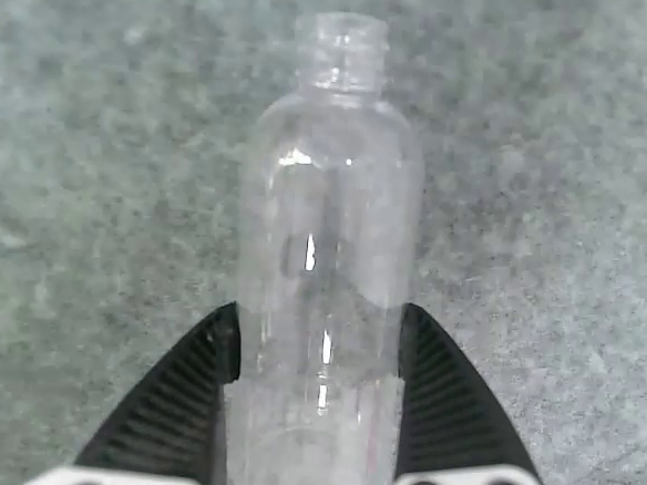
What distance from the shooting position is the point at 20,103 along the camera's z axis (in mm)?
124

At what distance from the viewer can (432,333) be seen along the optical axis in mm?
117

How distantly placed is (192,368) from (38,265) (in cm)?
6.2

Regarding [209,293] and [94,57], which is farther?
[209,293]

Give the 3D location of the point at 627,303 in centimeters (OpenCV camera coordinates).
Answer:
(10.6, 2.1, 17.2)

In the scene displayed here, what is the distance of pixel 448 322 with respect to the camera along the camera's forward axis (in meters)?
0.162

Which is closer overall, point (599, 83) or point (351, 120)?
point (351, 120)

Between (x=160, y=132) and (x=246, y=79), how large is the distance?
0.026 m

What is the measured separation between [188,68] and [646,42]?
13.3 centimetres

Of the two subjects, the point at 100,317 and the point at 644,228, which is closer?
the point at 100,317

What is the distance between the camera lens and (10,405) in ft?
0.477

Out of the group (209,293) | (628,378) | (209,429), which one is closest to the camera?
(209,429)

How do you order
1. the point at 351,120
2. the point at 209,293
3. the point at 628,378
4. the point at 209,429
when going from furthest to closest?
1. the point at 628,378
2. the point at 209,293
3. the point at 351,120
4. the point at 209,429

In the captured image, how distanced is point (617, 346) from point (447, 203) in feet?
0.287

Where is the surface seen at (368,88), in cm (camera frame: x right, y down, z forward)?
(1.1, -3.9, 12.7)

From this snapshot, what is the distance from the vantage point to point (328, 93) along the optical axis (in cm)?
12.4

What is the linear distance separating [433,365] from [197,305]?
73mm

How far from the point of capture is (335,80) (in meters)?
0.124

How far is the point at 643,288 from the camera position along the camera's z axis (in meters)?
0.171

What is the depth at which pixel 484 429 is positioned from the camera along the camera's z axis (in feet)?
0.291

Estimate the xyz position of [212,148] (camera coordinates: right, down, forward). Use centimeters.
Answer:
(-3.0, -2.5, 13.5)

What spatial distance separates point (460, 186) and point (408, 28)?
0.155 feet

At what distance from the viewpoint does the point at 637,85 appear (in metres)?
0.150
